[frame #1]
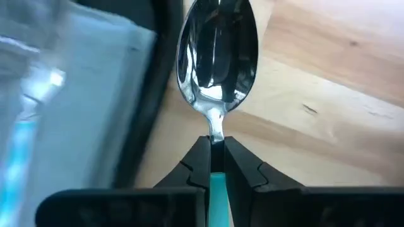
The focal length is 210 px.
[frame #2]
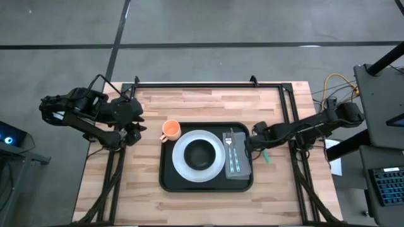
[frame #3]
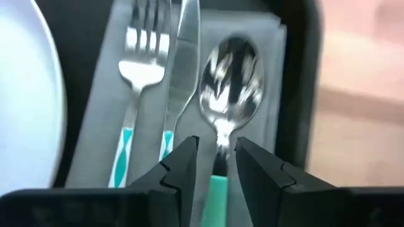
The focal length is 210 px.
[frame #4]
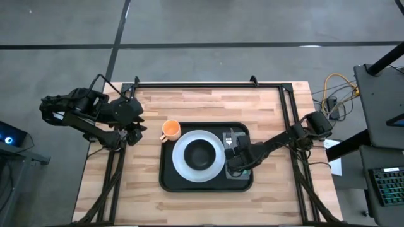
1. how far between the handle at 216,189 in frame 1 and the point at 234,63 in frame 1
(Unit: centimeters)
6.2 centimeters
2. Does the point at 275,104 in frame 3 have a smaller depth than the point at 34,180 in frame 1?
yes
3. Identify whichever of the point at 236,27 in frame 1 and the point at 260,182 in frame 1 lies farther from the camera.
the point at 236,27 in frame 1
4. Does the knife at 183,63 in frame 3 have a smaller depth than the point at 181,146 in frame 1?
yes
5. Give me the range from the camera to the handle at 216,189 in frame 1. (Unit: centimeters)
9.2 centimeters
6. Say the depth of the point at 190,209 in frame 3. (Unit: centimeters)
8.4 centimeters
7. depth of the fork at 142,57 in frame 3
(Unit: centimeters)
13.5 centimeters
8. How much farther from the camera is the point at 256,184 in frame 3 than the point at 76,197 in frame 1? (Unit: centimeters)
4.7 centimeters
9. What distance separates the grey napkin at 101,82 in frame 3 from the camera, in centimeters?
13.8 centimeters
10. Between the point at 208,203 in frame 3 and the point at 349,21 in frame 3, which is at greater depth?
the point at 349,21 in frame 3
